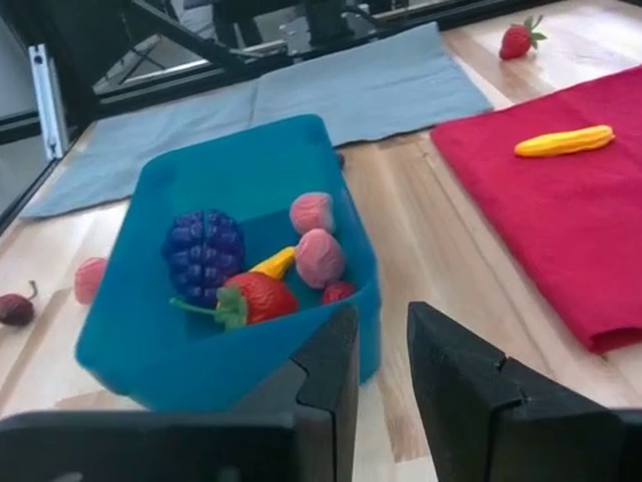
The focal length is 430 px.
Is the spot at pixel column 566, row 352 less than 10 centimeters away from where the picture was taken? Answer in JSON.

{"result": false}

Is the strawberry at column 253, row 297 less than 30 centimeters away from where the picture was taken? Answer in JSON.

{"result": true}

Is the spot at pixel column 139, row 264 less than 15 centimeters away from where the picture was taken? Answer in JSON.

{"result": false}

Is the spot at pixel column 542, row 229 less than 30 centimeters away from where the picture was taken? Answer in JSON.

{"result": true}

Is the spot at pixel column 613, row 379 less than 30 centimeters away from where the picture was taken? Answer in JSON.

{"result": true}

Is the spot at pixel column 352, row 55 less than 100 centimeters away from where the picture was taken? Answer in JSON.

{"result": true}

